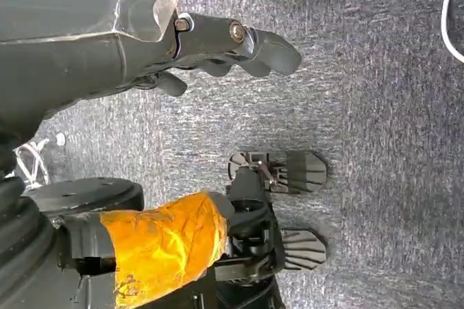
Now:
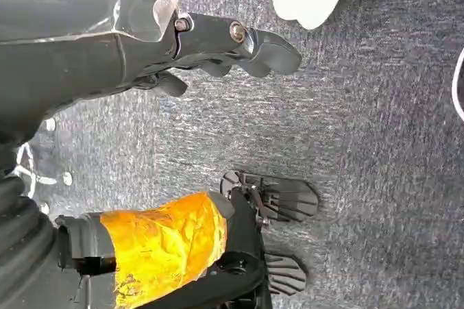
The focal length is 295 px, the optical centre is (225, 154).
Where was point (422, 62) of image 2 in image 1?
[408, 12]
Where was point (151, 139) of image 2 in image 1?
[157, 136]
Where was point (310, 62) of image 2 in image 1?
[298, 33]
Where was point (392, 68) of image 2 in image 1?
[379, 24]
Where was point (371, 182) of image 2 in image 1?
[377, 140]
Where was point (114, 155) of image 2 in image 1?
[124, 159]
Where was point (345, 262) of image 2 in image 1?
[362, 227]
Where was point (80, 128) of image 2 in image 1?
[89, 138]
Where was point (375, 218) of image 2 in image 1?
[386, 175]
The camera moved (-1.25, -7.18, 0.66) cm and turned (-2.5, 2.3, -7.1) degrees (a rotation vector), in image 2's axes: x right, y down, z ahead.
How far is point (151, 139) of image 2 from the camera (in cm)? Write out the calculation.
In image 1: (157, 136)
Lens distortion: small
With the camera's turn undone = (157, 136) rotated by (2.5, -2.3, 7.1) degrees = (148, 114)
Shift in y = 114 - 139 = -25 px
Pixels from centre = 114 - 154 = -40 px
Depth = (focal length * move down - pixels from centre * move ahead) / shift = (295 * (-7.18) - (-40) * 0.66) / (-25) = (-2118.1 - (-26.4)) / (-25) = -2091.7 / (-25) = 83.7 cm
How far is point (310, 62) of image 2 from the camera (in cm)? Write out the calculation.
In image 1: (298, 33)
Lens distortion: small
With the camera's turn undone = (298, 33) rotated by (2.5, -2.3, 7.1) degrees = (302, 28)
Shift in y = 28 - 62 = -34 px
Pixels from centre = 28 - 154 = -126 px
Depth = (focal length * move down - pixels from centre * move ahead) / shift = (295 * (-7.18) - (-126) * 0.66) / (-34) = (-2118.1 - (-83.16)) / (-34) = -2034.94 / (-34) = 59.9 cm
